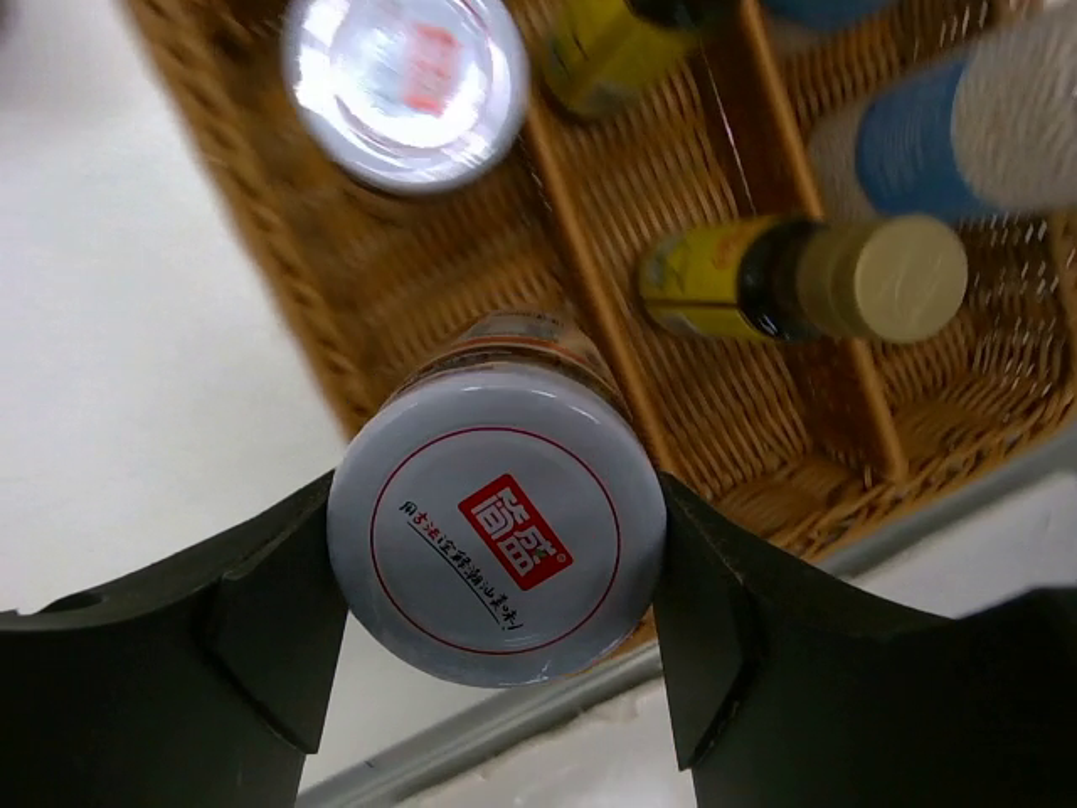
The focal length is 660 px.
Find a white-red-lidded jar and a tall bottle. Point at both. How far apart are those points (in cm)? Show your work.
White-red-lidded jar: at (498, 509), depth: about 11.7 cm
Tall bottle: at (970, 135), depth: about 19.6 cm
Difference in the image plane: about 17.1 cm
Depth difference = 19.6 - 11.7 = 7.9 cm
Total distance = sqrt(difference in the image plane^2 + depth difference^2) = sqrt(17.1^2 + 7.9^2) = 18.8 cm
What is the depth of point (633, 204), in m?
0.286
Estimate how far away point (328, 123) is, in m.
0.173
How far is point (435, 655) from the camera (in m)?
0.125
